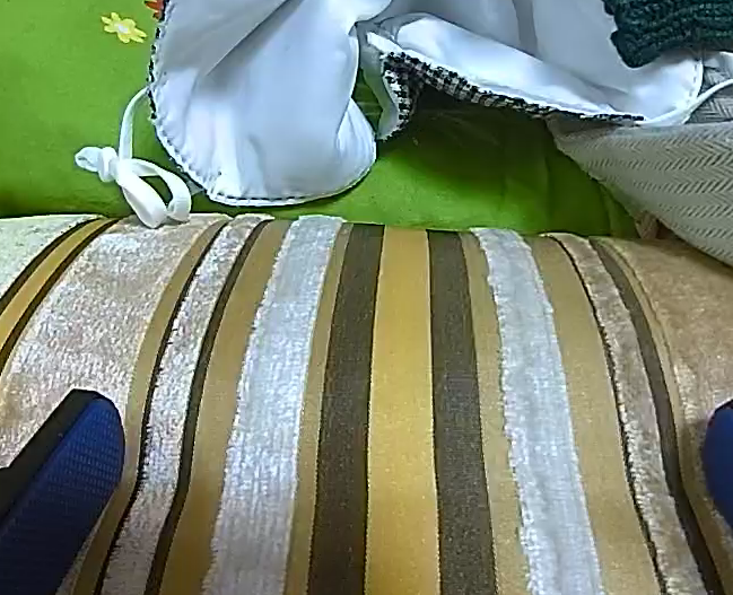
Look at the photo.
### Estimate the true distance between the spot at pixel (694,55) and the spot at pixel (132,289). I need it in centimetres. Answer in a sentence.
From the spot at pixel (694,55) to the spot at pixel (132,289) it is 15.3 cm.

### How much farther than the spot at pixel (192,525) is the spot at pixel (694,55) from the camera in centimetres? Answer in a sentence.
Behind the spot at pixel (192,525), at a greater camera distance, sits the spot at pixel (694,55), by 6.2 cm.

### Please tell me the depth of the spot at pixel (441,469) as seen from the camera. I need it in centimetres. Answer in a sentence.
Relative to the camera, the spot at pixel (441,469) sits at a depth of 10.6 cm.

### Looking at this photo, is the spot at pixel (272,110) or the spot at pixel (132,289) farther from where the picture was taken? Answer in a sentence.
Between the spot at pixel (132,289) and the spot at pixel (272,110), the one that lies farther from the camera is the spot at pixel (272,110).

